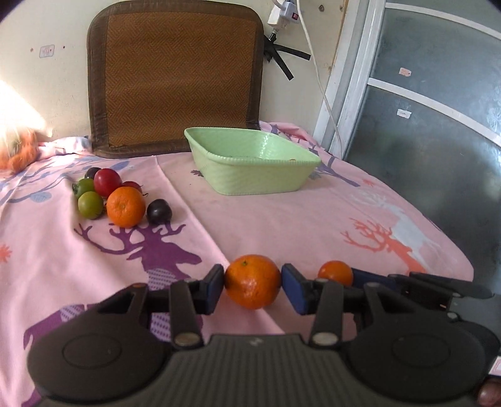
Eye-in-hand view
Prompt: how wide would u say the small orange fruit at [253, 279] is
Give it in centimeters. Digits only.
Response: 3.5

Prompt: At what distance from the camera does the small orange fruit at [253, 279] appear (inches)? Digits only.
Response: 5.3

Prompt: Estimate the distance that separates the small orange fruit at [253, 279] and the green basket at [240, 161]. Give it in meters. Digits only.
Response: 0.151

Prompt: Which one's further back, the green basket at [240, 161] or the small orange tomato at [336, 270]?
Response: green basket

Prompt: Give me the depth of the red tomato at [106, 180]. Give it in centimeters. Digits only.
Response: 19.4

